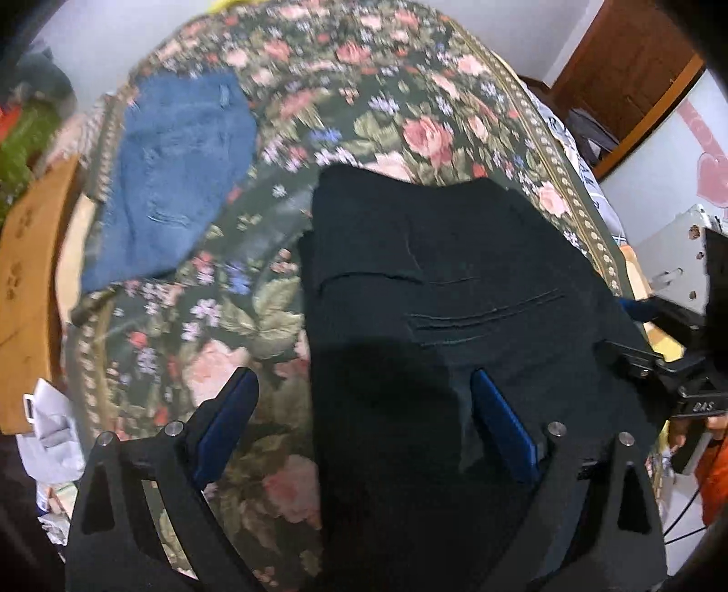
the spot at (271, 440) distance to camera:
10.9 cm
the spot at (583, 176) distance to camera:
35.2 cm
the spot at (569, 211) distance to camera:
29.9 cm
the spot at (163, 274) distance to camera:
23.5 cm
